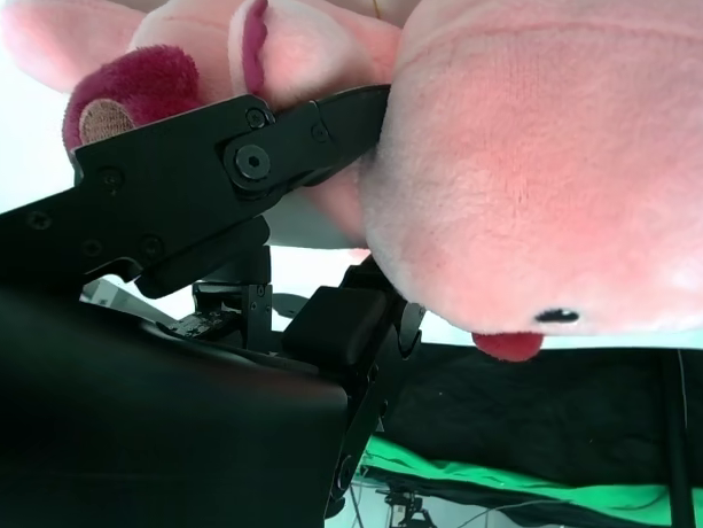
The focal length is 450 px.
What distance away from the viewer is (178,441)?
65 millimetres

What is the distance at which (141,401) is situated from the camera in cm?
6.2

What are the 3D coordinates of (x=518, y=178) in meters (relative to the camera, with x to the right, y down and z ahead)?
(0.032, -0.016, 0.086)

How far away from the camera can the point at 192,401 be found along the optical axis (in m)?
0.065

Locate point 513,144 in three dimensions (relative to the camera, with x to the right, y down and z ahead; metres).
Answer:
(0.031, -0.023, 0.086)

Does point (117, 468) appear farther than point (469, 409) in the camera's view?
No

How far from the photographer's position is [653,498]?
21.62 inches

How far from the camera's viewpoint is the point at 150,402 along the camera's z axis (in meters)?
0.062

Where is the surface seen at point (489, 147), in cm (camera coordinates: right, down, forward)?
(2.7, -2.3, 8.8)

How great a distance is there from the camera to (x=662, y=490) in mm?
539

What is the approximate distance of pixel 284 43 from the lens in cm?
9.8

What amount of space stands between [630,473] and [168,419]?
2.201 feet

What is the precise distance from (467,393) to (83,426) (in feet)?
2.479

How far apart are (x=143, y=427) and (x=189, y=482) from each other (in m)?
0.012

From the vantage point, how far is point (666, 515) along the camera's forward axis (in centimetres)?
56.1

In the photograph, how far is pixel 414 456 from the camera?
726mm

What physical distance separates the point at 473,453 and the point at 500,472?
0.057 metres

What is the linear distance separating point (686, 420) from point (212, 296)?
65.4cm
